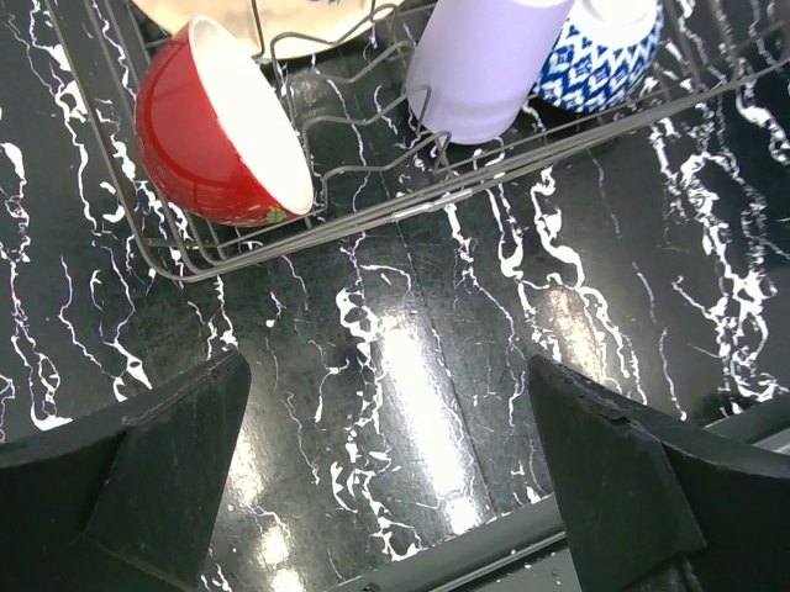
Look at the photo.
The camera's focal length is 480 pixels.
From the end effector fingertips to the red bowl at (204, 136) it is 15cm.
